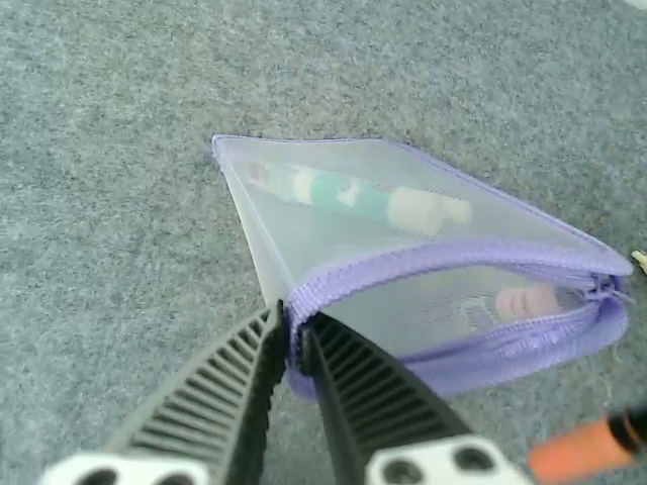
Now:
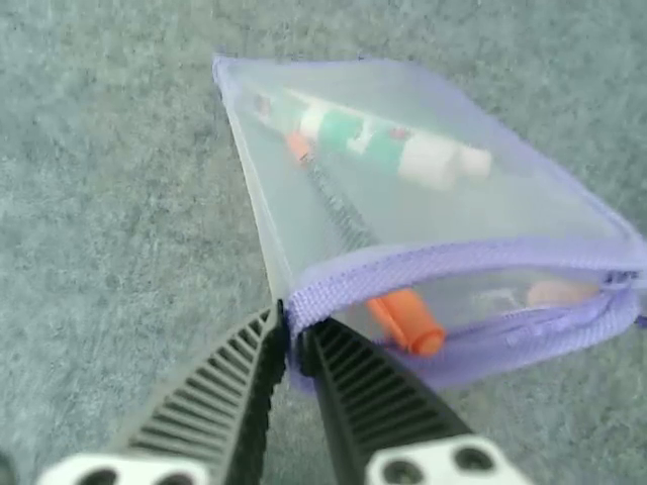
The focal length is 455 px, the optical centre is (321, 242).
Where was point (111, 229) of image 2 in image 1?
[117, 250]
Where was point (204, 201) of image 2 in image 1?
[203, 224]
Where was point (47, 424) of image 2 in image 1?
[53, 434]
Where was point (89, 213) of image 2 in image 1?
[97, 235]
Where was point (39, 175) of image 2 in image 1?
[52, 200]
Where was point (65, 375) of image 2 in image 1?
[71, 387]
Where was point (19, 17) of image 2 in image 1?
[36, 60]
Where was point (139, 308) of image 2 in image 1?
[141, 324]
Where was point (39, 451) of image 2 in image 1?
[46, 459]
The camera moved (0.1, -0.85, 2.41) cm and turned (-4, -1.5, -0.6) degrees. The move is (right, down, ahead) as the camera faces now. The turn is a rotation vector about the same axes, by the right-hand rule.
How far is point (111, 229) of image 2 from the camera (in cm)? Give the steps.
In image 1: (117, 250)
Lens distortion: small
Without the rotation = (117, 250) rotated by (4, 1.5, 0.6) degrees = (131, 216)
Parallax in x = 131 - 111 = 20 px
Pixels from centre = 131 - 321 = -190 px
Depth = (focal length · move right - pixels from centre · move ahead) / parallax = (455 · 0.1 - (-190) · 2.41) / 20 = (45.5 - (-457.9)) / 20 = 503.4 / 20 = 25.2 cm
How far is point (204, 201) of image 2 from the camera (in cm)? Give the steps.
In image 1: (203, 224)
Lens distortion: small
Without the rotation = (203, 224) rotated by (4, 1.5, 0.6) degrees = (215, 191)
Parallax in x = 215 - 204 = 11 px
Pixels from centre = 215 - 321 = -106 px
Depth = (focal length · move right - pixels from centre · move ahead) / parallax = (455 · 0.1 - (-106) · 2.41) / 11 = (45.5 - (-255.46)) / 11 = 300.96 / 11 = 27.4 cm
